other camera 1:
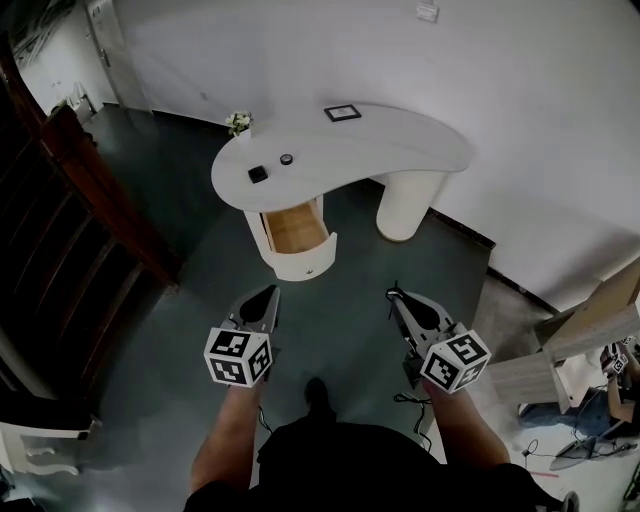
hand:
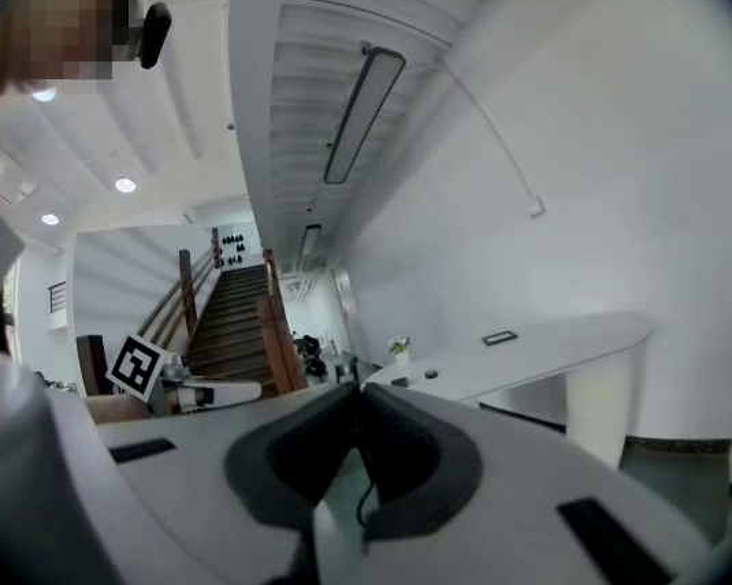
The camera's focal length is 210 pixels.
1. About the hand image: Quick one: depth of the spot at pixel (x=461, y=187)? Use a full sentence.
The estimated depth of the spot at pixel (x=461, y=187) from the camera is 1.23 m.
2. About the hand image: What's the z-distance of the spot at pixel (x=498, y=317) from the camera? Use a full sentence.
From the lens, the spot at pixel (x=498, y=317) is about 1.21 m away.
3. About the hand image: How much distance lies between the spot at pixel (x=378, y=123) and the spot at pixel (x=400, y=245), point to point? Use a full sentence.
As the crow flies, the spot at pixel (x=378, y=123) to the spot at pixel (x=400, y=245) is 1.20 m.
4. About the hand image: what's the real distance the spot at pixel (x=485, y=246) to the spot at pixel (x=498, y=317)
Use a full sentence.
The straight-line distance between the spot at pixel (x=485, y=246) and the spot at pixel (x=498, y=317) is 0.47 m.
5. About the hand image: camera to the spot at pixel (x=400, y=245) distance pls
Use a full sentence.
The camera's distance to the spot at pixel (x=400, y=245) comes out to 2.06 m.
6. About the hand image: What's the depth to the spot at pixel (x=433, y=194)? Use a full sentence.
Relative to the camera, the spot at pixel (x=433, y=194) sits at a depth of 1.47 m.
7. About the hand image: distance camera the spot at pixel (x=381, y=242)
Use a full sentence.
The distance between the lens and the spot at pixel (x=381, y=242) is 2.40 m.
